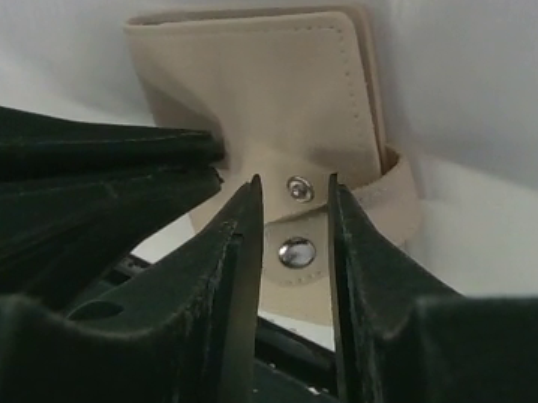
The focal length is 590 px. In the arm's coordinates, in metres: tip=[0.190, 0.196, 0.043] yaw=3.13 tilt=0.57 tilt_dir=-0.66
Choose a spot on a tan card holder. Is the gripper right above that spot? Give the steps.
Tan card holder: pixel (279, 83)
Spot straight below the gripper: (324, 159)
Error right in the image ≈ -0.012 m
Error up in the image ≈ 0.021 m
Image right, in the arm's axes = (cos(yaw), sin(yaw)) = (cos(3.13), sin(3.13)) = (-1.000, 0.012)
Image up, in the arm's axes = (-sin(yaw), cos(yaw)) = (-0.012, -1.000)
Move = error right × image right + error up × image up = -0.012 × (-1.000, 0.012) + 0.021 × (-0.012, -1.000) = (0.012, -0.021) m
New position = tip + move = (0.190, 0.196) + (0.012, -0.021) = (0.202, 0.175) m
Distance to move = √(0.012² + (-0.021)²) = 0.024 m
Lined up (within 0.02 m)? 0.024 ≥ 0.02, so no
